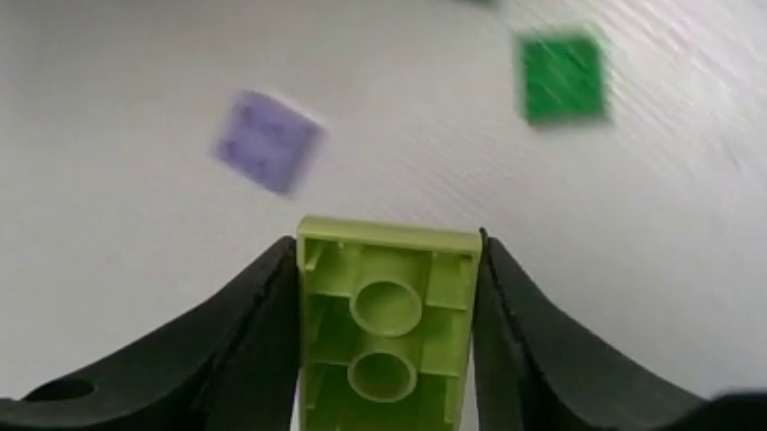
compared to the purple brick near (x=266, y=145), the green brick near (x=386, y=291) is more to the right in this shot.
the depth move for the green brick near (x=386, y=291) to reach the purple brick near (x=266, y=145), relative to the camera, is farther
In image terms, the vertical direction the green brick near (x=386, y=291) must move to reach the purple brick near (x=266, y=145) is up.
